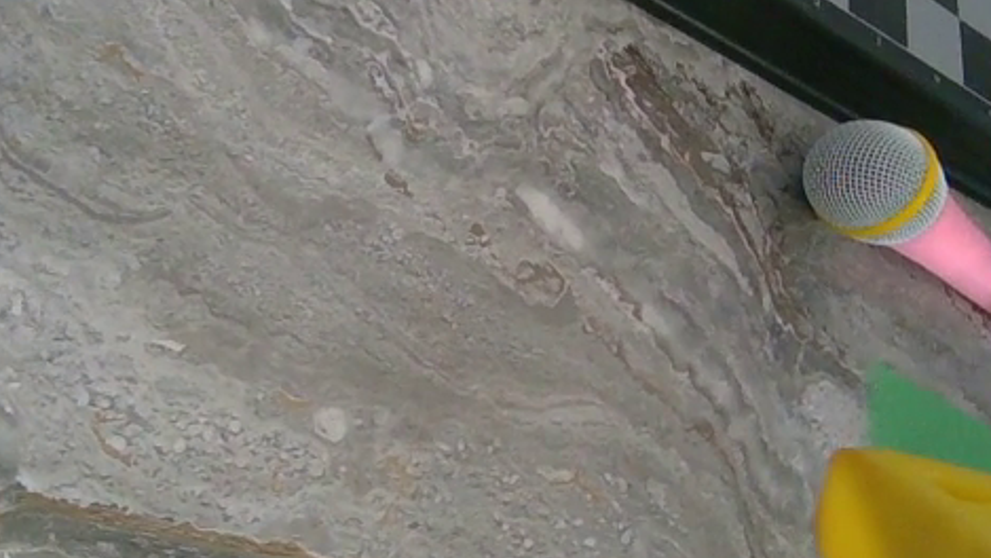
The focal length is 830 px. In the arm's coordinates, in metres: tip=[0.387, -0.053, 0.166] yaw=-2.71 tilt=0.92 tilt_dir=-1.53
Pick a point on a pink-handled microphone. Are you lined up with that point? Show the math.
Pink-handled microphone: at (875, 182)
Spot straight below the gripper: (144, 511)
Offset right in the picture ~ 0.271 m
Offset up in the picture ~ 0.127 m
Picture right, in the arm's axes = (cos(yaw), sin(yaw)) = (cos(-2.71), sin(-2.71)) = (-0.908, -0.418)
Picture up, in the arm's axes = (-sin(yaw), cos(yaw)) = (0.418, -0.908)
Move = offset right * picture right + offset up * picture up = 0.271 * (-0.908, -0.418) + 0.127 * (0.418, -0.908) = (-0.193, -0.229) m
Target = tip + move = (0.387, -0.053) + (-0.193, -0.229) = (0.194, -0.282) m
Length of the move = sqrt((-0.193)**2 + (-0.229)**2) = 0.299 m
Lined up (within 0.02 m)? 0.299 >= 0.02, so no
